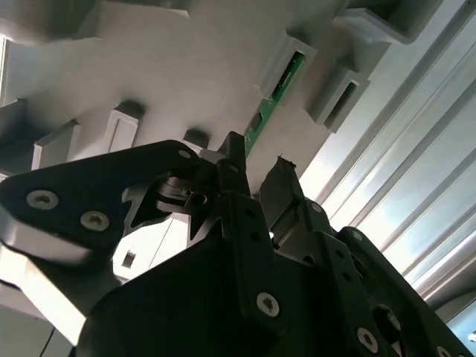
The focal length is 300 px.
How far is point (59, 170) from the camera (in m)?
0.080
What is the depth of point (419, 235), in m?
0.255
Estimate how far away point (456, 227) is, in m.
0.251
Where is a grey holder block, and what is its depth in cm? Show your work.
Pixel: (344, 87)
Edge pixels: (320, 123), (354, 72)
Apparent size = √((354 − 320)² + (123 − 72)²) = 61 px
Physical size ≈ 3.3 cm
Distance from the camera = focal length × physical size / apparent size = 300 × 3.3 / 61 = 16.2 cm
